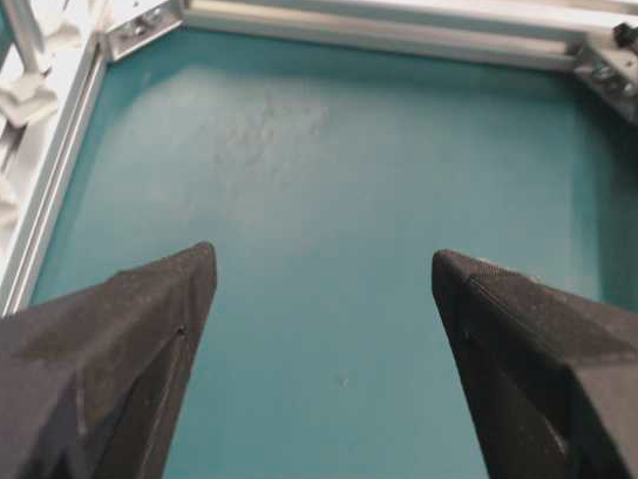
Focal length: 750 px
depth at the spot at pixel x=244, y=181:
30.6 centimetres.
the spot at pixel x=266, y=191 depth (from camera):
30.4 centimetres.
distance camera to the spot at pixel x=394, y=364:
27.3 centimetres.
distance from camera to the spot at pixel x=236, y=22:
33.5 centimetres.
